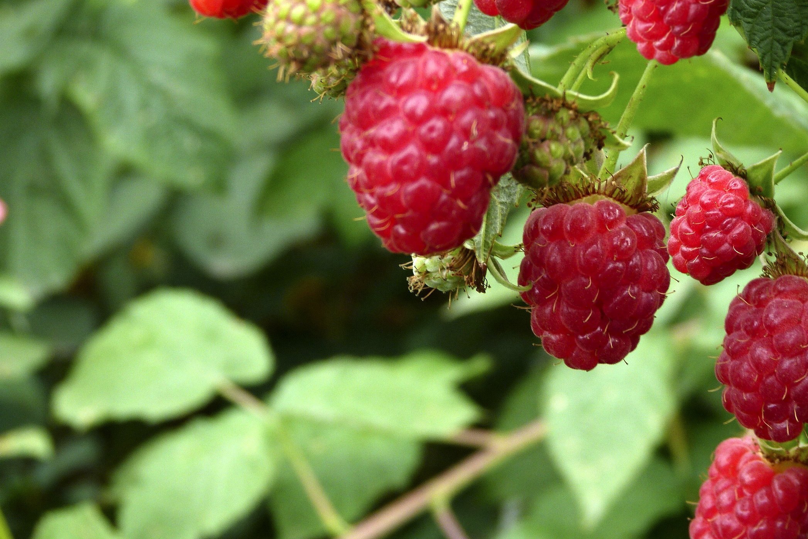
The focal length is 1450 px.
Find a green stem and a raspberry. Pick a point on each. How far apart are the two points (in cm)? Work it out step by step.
Green stem: pixel (627, 119), depth ≈ 16.3 cm
Raspberry: pixel (429, 142), depth ≈ 14.3 cm
Offset across the image ≈ 2.2 cm
Depth offset = 16.3 − 14.3 = 2.0 cm
Distance = √(offset across the image² + depth offset²) = √(2.2² + 2.0²) = 3.0 cm
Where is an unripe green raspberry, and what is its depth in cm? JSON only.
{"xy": [554, 142], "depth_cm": 14.8}
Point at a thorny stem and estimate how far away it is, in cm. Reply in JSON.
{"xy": [293, 458], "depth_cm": 38.9}
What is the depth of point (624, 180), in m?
0.170
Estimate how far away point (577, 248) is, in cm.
16.1
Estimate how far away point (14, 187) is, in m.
0.422
